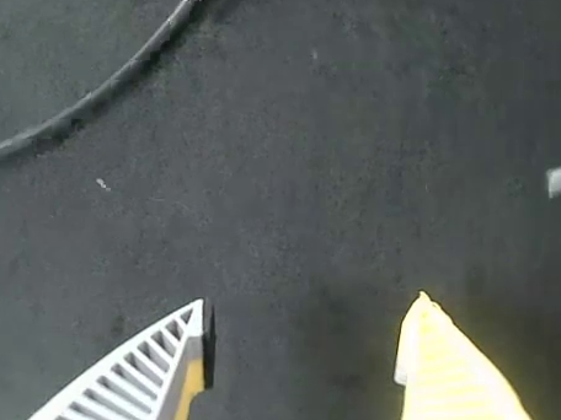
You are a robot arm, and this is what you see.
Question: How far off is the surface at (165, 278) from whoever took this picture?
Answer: About 16 centimetres.

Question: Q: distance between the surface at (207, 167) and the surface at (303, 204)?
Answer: About 3 centimetres.

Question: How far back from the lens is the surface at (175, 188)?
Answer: About 17 centimetres.

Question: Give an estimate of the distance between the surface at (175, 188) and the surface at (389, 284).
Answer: About 7 centimetres.

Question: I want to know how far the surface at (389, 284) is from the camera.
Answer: About 15 centimetres.

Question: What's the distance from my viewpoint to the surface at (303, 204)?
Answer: About 16 centimetres.

